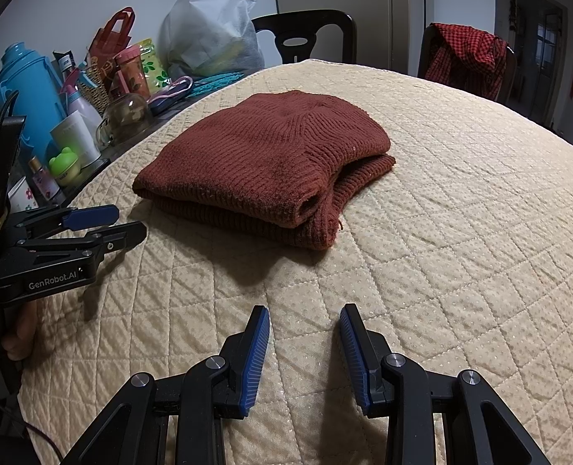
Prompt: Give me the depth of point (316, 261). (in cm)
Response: 14.5cm, roughly.

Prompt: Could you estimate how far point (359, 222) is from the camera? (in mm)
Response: That's 161mm.

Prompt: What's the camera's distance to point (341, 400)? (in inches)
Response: That's 3.6in.

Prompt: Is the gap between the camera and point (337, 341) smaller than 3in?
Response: No.

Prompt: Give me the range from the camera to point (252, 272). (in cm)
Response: Estimated at 14.7cm.

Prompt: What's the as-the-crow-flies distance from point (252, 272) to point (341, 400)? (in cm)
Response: approx 8.6cm

